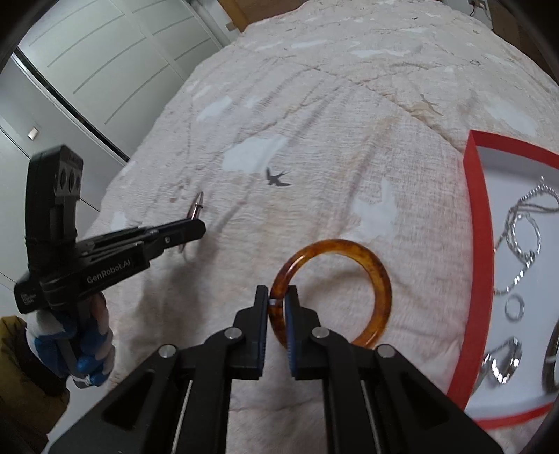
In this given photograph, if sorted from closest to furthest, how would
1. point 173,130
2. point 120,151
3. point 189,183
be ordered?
point 189,183
point 173,130
point 120,151

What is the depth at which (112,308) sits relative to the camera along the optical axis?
0.905 ft

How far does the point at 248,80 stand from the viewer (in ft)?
1.318

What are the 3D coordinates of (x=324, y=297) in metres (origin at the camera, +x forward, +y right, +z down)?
(0.140, 0.033, 0.043)

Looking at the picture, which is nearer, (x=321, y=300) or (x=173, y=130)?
(x=321, y=300)

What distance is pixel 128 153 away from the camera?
35.29 inches

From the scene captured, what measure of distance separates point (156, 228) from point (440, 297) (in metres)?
0.223

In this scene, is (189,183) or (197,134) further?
(197,134)

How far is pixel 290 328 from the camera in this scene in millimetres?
85

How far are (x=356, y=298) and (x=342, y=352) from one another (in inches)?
2.81

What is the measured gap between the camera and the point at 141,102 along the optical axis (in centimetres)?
88.0

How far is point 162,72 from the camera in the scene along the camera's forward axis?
36.37 inches

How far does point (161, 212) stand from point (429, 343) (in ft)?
1.098

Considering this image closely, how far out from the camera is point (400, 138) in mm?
161

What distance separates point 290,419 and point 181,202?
0.270 metres

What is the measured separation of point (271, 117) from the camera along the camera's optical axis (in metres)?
0.266

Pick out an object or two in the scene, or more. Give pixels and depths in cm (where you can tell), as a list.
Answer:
- silver bangle (196, 210)
- red box (475, 227)
- quilt (314, 140): 20.5 cm
- amber bangle (377, 279)

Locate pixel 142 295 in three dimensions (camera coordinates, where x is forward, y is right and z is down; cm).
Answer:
(24.4, -18.3, 8.2)
